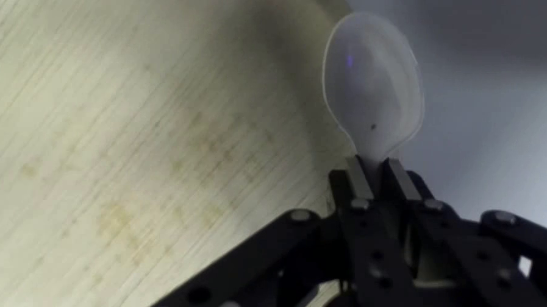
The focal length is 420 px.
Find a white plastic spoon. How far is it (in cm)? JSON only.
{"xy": [372, 78], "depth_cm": 16.6}
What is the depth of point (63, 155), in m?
0.20
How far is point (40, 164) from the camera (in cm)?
19.4
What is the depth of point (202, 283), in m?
0.09
